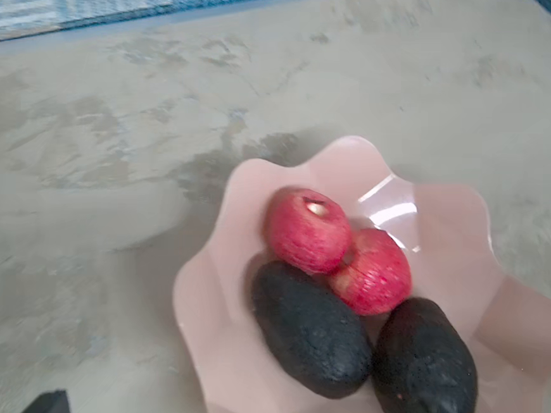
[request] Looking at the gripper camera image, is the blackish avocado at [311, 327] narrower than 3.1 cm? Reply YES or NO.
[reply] NO
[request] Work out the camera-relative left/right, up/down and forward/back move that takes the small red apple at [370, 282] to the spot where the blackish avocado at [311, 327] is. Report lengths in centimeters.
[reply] 4.4 to the left, 2.0 down, 2.4 back
